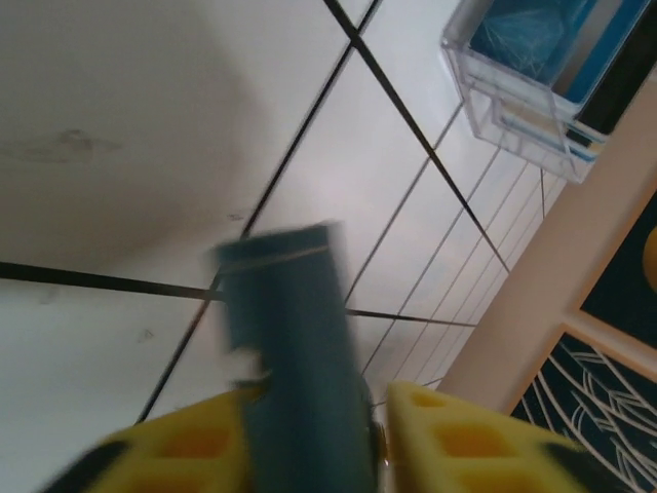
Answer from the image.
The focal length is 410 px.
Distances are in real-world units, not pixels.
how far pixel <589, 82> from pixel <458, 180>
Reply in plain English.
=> Somewhere around 108 millimetres.
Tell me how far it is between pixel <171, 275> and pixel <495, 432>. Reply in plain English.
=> Around 98 millimetres, point to point.
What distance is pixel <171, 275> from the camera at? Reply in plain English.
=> The depth is 125 millimetres.
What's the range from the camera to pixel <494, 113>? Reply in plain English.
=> About 210 millimetres.
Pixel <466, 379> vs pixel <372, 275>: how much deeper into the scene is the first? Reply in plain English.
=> I'd say 449 millimetres.
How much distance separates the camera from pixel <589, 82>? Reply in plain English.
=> Estimated at 166 millimetres.
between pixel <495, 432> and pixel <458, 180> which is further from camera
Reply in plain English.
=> Pixel <458, 180>, by depth.
